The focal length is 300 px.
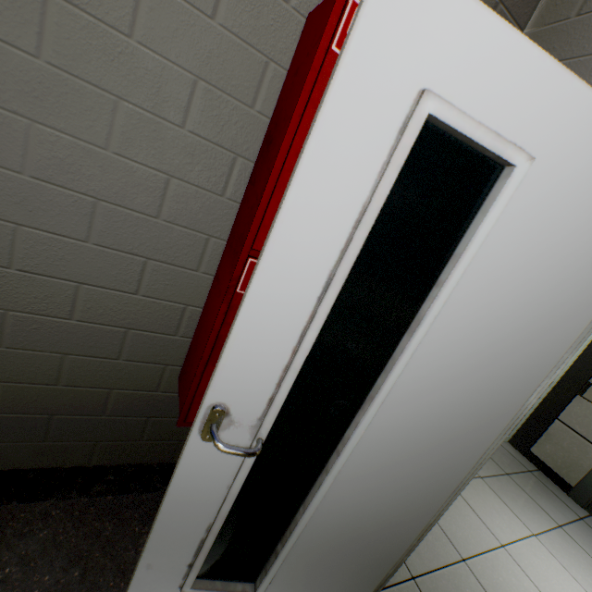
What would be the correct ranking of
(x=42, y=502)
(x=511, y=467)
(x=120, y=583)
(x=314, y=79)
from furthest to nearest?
1. (x=511, y=467)
2. (x=42, y=502)
3. (x=120, y=583)
4. (x=314, y=79)

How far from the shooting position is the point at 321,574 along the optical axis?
3.88 feet

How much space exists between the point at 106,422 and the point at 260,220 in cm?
127

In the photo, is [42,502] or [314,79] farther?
[42,502]

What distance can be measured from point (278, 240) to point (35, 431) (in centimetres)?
150

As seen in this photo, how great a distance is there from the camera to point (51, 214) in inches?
39.8

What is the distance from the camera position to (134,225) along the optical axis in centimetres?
112

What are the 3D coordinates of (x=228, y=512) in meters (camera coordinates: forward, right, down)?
(0.97, -0.22, 0.71)

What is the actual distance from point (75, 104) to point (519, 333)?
1508 mm

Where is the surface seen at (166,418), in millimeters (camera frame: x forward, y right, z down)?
(1563, -686, 647)

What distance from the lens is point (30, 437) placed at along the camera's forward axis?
52.6 inches

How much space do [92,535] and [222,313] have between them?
3.81 feet

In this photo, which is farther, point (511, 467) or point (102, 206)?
point (511, 467)

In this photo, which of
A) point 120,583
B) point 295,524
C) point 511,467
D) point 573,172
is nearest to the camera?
point 573,172

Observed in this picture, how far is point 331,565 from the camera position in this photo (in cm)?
117

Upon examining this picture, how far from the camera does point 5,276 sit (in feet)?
3.42

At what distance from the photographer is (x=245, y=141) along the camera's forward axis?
113 cm

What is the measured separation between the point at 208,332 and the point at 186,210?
1.60 feet

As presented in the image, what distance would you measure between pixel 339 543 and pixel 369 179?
50.6 inches

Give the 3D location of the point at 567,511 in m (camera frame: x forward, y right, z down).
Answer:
(2.91, 2.67, 2.11)

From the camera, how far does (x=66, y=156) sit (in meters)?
0.96

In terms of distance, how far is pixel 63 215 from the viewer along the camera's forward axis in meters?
1.02

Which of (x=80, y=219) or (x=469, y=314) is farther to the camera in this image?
(x=80, y=219)
